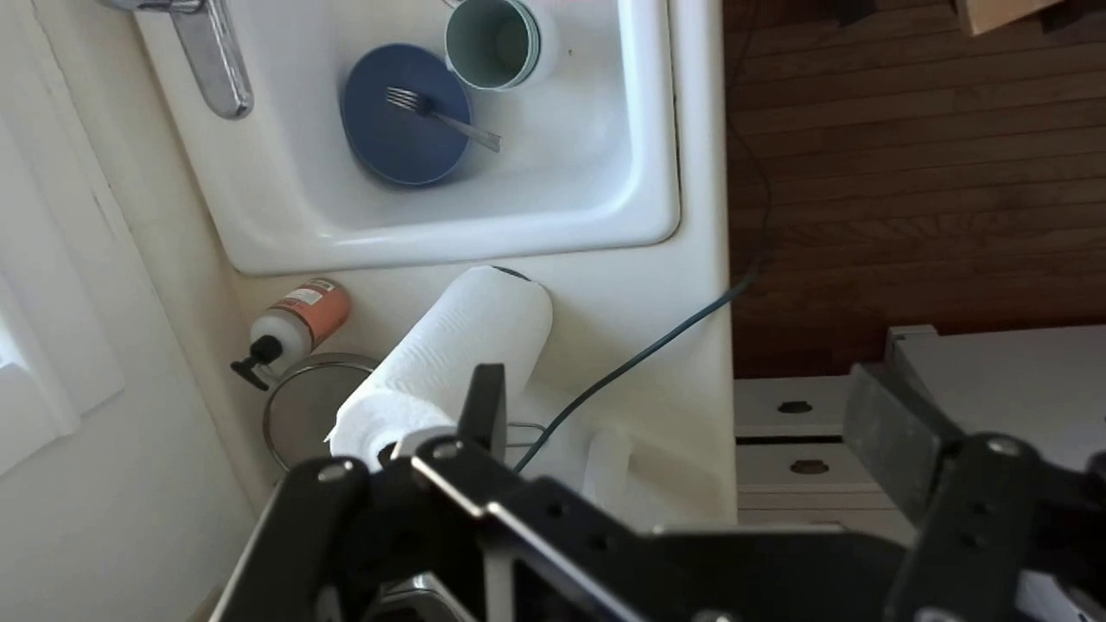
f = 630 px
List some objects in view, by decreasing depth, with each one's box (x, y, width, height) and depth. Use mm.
- white drawer cabinet: [734, 376, 115, 62]; 1493 mm
- white drawer cabinet: [735, 443, 145, 53]; 1325 mm
- blue plate: [341, 44, 130, 142]; 821 mm
- white sink: [139, 0, 540, 274]; 814 mm
- metal fork: [386, 86, 116, 67]; 794 mm
- round metal strainer: [263, 353, 115, 118]; 793 mm
- soap pump bottle: [230, 278, 122, 112]; 688 mm
- green cup: [445, 0, 111, 91]; 675 mm
- chrome faucet: [99, 0, 154, 120]; 672 mm
- white paper towel roll: [327, 266, 225, 205]; 635 mm

